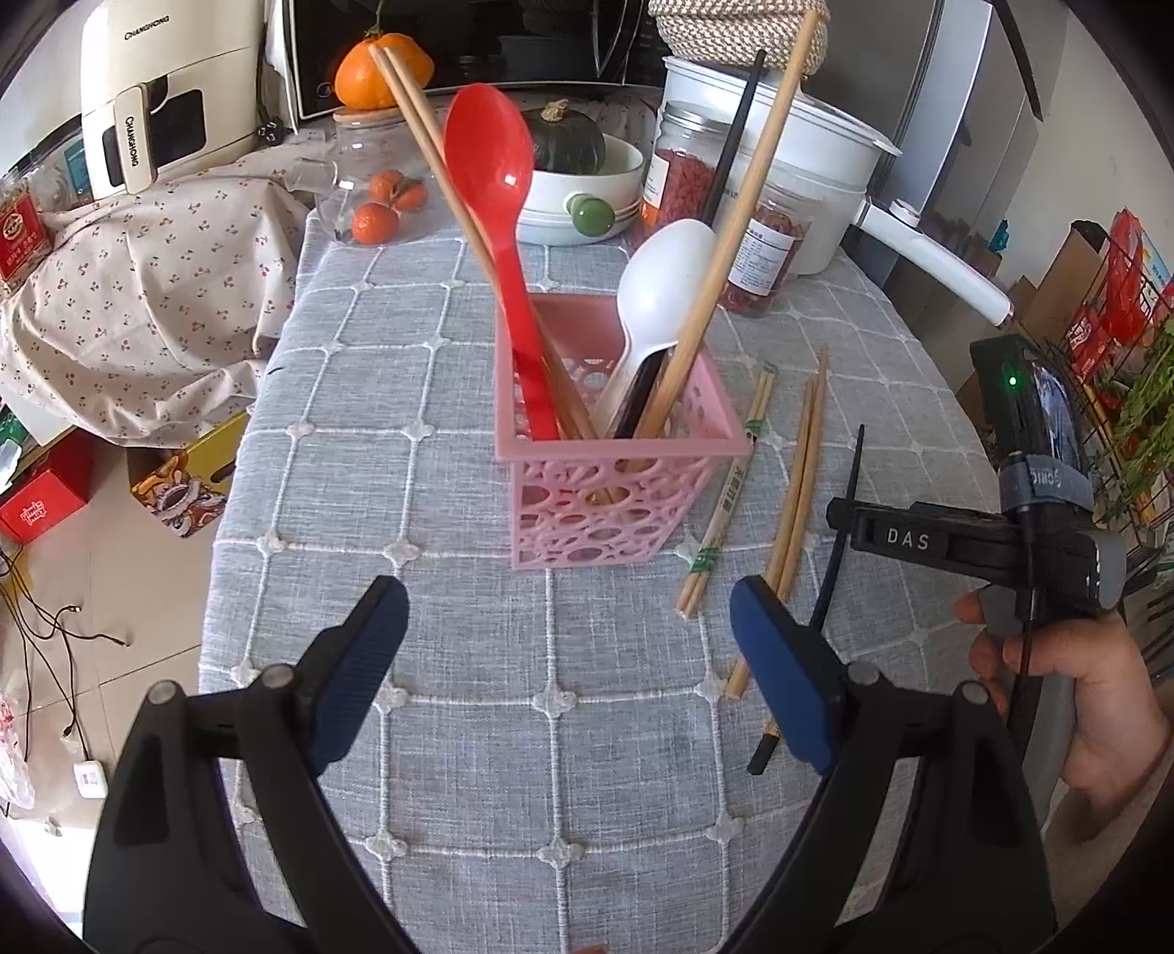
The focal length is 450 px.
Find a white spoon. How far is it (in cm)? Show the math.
Position in the image: (662, 276)
Edges: (619, 315), (677, 339)
Size in pixels = sqrt((677 - 619)^2 + (339 - 315)^2) = 63 px
Physical size: about 2.2 cm
Distance = focal length * physical size / size in pixels = 450 * 2.2 / 63 = 15.7 cm
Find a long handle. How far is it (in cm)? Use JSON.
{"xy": [682, 359], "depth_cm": 15.4}
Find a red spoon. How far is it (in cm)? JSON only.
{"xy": [486, 137], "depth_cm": 10.8}
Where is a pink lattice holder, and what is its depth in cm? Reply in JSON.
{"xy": [564, 521], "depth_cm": 16.7}
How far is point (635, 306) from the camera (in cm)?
15.1
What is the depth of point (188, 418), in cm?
41.1
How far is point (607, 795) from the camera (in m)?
0.149
